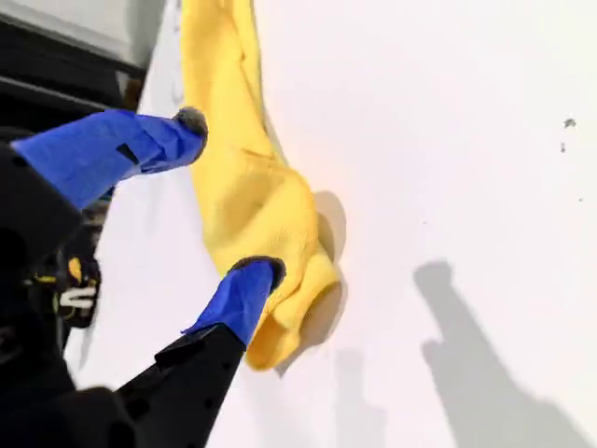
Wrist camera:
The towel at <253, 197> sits 301 mm from the camera.
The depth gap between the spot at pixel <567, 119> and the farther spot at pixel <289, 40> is 184 mm.
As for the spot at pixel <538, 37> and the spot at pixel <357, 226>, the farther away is the spot at pixel <357, 226>.
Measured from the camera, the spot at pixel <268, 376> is 306 mm away.
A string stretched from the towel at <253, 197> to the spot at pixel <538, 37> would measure 193 mm.
